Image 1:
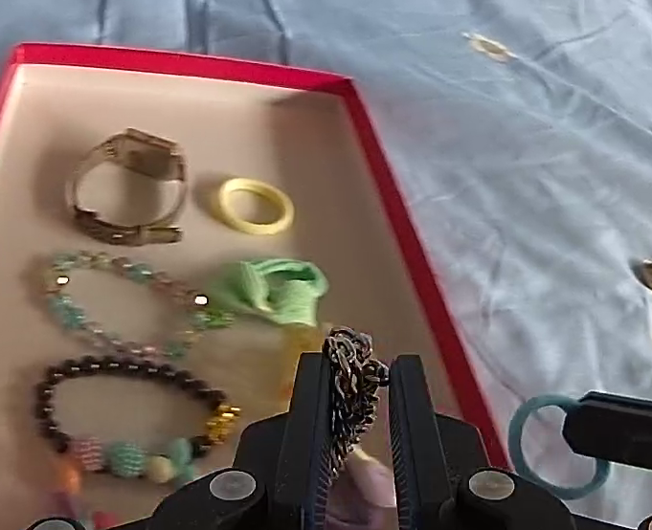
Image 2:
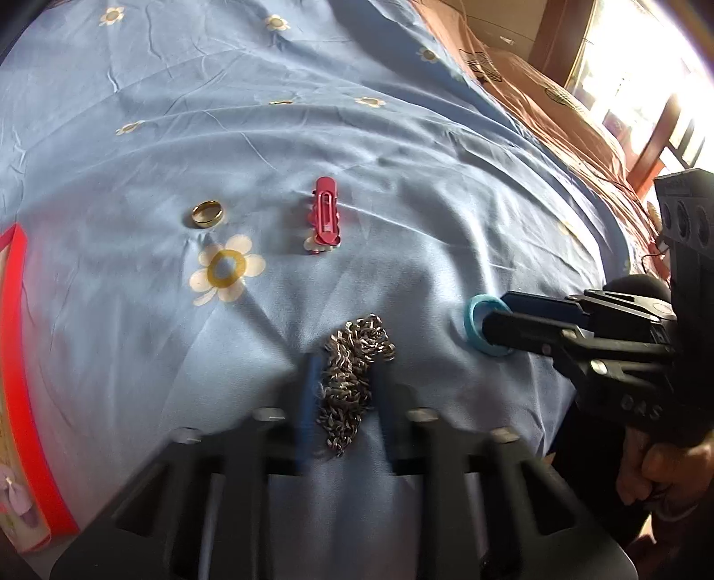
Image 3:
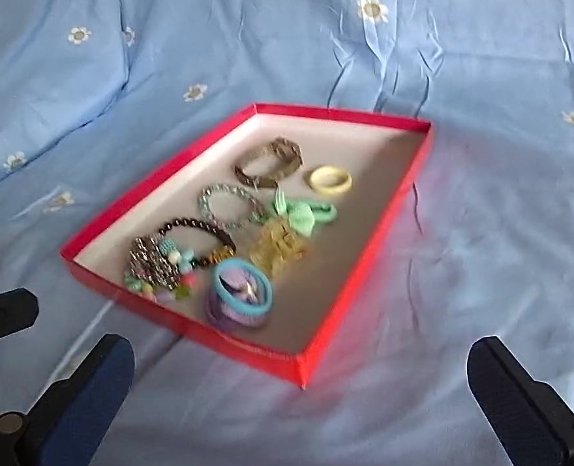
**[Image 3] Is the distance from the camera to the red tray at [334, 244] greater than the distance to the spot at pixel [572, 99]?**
nope

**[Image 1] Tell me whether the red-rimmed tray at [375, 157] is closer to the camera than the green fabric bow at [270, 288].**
nope

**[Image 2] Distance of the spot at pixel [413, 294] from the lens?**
Roughly 143 millimetres from the viewpoint.

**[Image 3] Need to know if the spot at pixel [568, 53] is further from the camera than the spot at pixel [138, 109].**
nope

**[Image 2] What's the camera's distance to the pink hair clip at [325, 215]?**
About 166 millimetres from the camera.

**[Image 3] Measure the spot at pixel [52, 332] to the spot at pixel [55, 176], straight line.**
I get 353 millimetres.

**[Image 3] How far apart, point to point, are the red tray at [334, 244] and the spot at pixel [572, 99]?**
It comes to 379 millimetres.

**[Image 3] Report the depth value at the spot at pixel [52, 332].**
259 millimetres.

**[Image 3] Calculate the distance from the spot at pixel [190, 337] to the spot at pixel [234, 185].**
approx 174 millimetres

